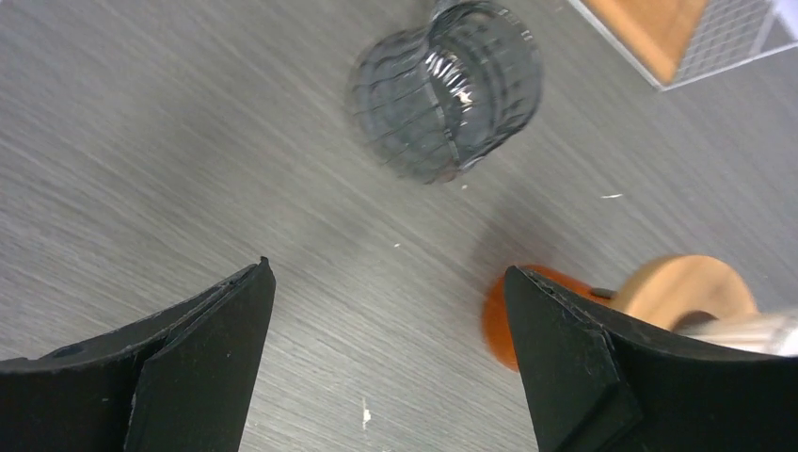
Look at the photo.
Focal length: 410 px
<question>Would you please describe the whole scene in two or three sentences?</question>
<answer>The view looks down at a scuffed grey surface, with two dark gripper fingers reaching in from the bottom edge. A clear, smoky ribbed vessel lies near the top, and a white mesh-sided container with an orange interior is partly visible in the top right corner. An orange object, a round tan piece and a blurry white item sit at the lower right, partly hidden by a finger.</answer>
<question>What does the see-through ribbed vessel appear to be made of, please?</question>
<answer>Clear glass or plastic</answer>
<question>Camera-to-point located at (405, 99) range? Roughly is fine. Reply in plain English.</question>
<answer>Its depth is about 23 centimetres.</answer>
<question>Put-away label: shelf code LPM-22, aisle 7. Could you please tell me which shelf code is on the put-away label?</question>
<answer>LPM-22</answer>
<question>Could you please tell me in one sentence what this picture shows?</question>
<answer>A gripper's two black fingers are over a grey surface with a see-through ribbed vessel, an orange object beside a round tan piece, and part of a white mesh-sided container.</answer>
